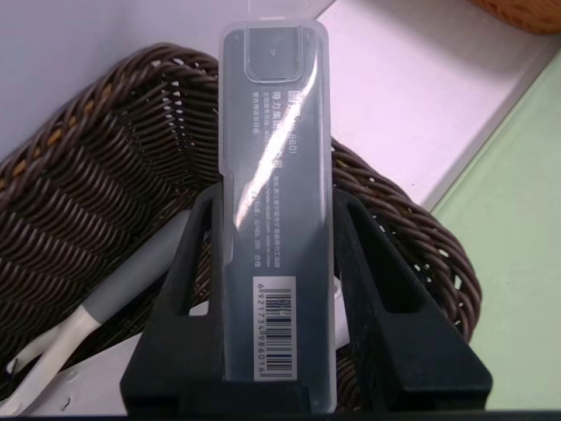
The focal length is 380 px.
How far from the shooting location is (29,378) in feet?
0.603

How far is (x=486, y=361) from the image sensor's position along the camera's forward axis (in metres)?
0.243

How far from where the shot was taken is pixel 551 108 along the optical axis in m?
0.302

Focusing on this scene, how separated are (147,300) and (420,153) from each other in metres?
0.219

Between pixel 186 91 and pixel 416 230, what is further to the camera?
pixel 186 91

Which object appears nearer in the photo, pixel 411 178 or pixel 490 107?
pixel 411 178

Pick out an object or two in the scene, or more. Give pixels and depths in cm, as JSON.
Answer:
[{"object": "translucent grey plastic case", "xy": [275, 146], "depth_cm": 15.6}, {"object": "light green tray", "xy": [547, 204], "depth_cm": 27.7}]

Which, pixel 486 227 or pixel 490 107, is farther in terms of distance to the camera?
pixel 490 107

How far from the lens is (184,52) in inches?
6.93

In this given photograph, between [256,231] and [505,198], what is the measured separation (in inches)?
8.27

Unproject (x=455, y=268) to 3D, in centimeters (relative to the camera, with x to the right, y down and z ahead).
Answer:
(7.0, 2.3, 15.9)

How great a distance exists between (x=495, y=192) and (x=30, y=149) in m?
0.289

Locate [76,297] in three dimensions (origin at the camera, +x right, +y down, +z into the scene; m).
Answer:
(-0.131, 0.056, 0.230)

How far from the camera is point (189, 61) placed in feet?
0.574

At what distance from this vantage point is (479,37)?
0.325 m

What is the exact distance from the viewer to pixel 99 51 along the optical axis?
0.535 ft

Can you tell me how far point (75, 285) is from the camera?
0.224 m

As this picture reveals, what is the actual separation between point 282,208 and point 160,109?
3.58 inches
